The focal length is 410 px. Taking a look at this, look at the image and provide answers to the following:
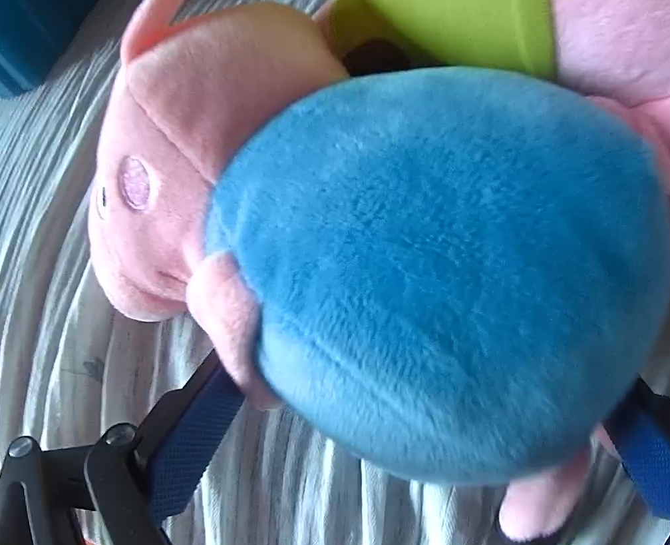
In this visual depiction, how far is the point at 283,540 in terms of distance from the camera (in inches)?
3.97

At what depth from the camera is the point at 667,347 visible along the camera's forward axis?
0.091m

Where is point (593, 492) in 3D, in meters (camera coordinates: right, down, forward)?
(0.069, 0.066, 0.088)

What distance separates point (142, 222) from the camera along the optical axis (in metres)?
0.098

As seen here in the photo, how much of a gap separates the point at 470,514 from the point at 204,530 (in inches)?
3.17

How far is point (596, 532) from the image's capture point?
0.084 m

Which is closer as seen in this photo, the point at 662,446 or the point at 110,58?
the point at 662,446

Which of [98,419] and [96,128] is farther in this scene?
[96,128]

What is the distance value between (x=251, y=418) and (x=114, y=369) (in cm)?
5.9

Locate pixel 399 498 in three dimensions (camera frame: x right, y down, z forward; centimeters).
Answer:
(1.4, 6.1, 9.7)

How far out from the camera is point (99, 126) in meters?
0.151

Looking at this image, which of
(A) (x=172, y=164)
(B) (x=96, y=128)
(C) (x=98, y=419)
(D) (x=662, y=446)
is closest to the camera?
(D) (x=662, y=446)

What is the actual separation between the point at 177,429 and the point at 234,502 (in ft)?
0.134

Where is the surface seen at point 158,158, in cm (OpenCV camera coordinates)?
(-4.4, -2.6, 9.1)

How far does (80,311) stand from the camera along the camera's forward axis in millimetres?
133

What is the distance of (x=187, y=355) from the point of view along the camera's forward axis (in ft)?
0.419

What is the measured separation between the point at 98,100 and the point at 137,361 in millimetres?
118

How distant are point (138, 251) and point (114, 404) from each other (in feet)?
0.209

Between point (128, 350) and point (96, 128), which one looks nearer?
point (128, 350)

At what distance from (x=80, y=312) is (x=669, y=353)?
19.8 cm

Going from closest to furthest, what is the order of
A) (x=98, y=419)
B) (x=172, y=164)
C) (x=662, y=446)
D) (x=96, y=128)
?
(x=662, y=446), (x=172, y=164), (x=98, y=419), (x=96, y=128)

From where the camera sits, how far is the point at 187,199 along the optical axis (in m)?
0.092

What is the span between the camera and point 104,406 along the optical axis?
0.127m
